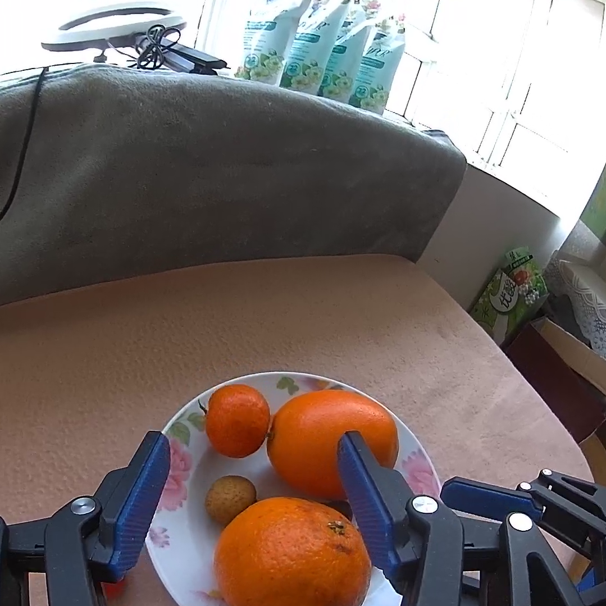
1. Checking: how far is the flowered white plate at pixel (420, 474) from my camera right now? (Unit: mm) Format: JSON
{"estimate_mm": 198}
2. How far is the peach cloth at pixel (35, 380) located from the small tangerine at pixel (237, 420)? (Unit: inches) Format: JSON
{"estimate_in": 6.2}
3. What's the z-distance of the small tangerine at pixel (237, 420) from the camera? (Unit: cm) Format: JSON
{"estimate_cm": 17.5}
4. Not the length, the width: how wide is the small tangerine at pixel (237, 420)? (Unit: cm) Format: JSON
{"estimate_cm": 3.3}
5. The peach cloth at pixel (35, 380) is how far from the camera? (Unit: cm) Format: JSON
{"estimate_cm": 21.6}
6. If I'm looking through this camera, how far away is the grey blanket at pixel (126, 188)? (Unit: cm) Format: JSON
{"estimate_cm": 22.0}
